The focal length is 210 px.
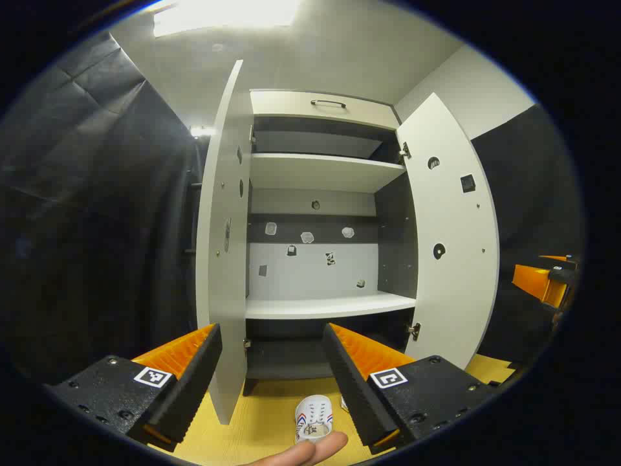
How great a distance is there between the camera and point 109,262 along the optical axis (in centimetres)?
40.8

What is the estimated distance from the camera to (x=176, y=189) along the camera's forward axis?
88.8 cm

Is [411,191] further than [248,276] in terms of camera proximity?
No

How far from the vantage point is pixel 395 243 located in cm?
65.7

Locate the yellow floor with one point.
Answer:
(261,427)

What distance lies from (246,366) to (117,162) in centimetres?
81.9

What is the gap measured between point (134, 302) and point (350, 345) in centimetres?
80.9

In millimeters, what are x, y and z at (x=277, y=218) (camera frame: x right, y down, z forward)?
(-118, -59, 730)

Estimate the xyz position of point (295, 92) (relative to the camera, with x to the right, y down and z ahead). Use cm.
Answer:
(-2.2, -55.7, 56.4)

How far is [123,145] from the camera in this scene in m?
0.421

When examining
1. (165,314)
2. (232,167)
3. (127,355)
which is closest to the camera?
(232,167)

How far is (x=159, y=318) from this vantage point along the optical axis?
2.076 ft

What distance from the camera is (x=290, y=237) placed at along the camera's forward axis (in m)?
0.732

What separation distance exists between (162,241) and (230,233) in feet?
2.321

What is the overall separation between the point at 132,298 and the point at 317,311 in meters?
0.662

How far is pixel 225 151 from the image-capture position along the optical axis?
0.244 meters

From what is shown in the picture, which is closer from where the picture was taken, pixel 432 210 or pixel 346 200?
pixel 432 210

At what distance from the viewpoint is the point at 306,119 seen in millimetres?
576

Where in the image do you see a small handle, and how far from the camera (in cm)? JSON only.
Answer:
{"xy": [328, 103], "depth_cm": 57.1}
